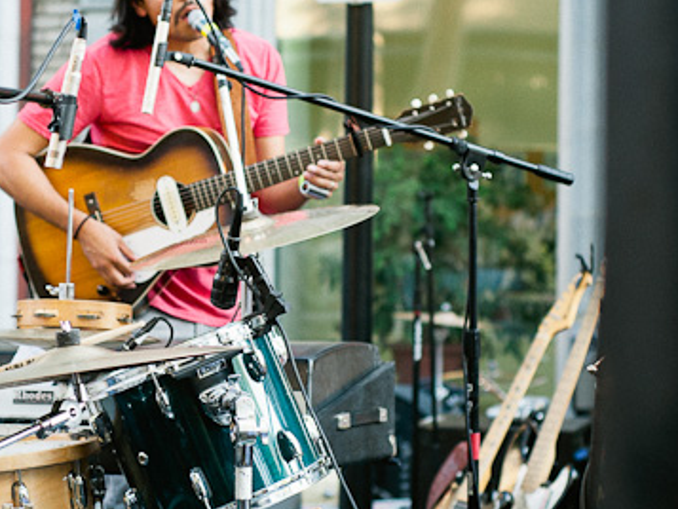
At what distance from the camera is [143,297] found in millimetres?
4732

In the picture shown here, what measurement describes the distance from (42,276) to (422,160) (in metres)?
4.31

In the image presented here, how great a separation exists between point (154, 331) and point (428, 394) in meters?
3.79

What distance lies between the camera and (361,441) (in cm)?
508

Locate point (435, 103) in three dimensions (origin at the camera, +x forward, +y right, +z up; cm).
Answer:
(438, 26, 41)

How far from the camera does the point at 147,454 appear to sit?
364 cm

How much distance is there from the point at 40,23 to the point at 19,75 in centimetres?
31

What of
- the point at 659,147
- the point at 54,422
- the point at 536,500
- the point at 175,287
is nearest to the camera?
the point at 659,147

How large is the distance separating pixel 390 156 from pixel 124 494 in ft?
17.6

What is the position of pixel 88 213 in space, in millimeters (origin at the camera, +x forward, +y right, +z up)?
(4991, -782, 128)

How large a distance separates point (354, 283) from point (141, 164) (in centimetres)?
125

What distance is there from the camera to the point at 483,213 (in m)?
9.08

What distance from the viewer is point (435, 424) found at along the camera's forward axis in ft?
22.6

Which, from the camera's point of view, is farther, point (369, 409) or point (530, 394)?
point (530, 394)

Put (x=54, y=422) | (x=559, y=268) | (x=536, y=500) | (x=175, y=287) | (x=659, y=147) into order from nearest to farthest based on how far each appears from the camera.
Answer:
1. (x=659, y=147)
2. (x=54, y=422)
3. (x=175, y=287)
4. (x=536, y=500)
5. (x=559, y=268)

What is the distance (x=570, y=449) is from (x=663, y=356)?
5559 mm

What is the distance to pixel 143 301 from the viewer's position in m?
4.75

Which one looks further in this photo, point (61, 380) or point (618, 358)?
point (61, 380)

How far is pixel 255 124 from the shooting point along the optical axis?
17.0ft

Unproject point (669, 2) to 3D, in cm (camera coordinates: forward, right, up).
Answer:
(83, 16, 13)

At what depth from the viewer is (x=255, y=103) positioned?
17.0ft

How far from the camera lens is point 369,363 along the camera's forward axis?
5.24 metres
